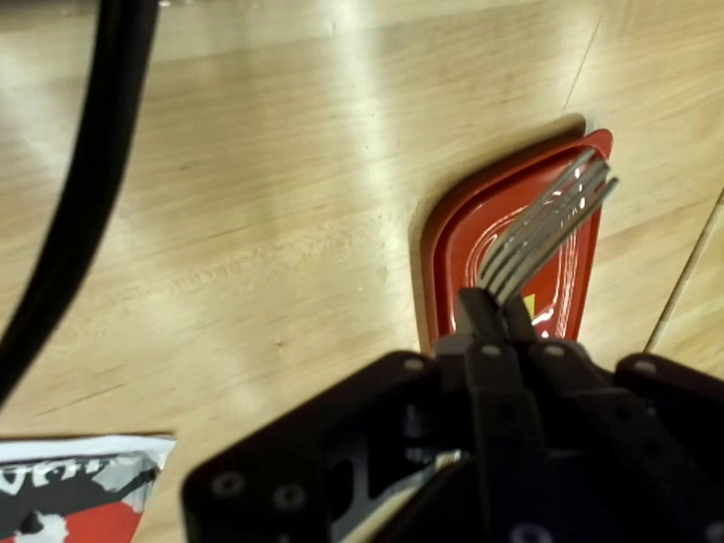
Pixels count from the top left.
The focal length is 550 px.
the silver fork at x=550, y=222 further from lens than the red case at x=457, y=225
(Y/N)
N.
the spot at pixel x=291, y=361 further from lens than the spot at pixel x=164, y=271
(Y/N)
Y.
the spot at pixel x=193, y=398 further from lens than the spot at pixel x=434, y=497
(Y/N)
Y.
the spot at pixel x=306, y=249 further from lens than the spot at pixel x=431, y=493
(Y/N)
Y.
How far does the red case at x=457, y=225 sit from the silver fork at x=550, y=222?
Approximately 10.8 cm.
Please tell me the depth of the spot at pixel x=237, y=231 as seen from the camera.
Approximately 22.8 cm.
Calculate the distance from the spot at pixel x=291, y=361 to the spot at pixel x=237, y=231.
Approximately 9.0 cm.
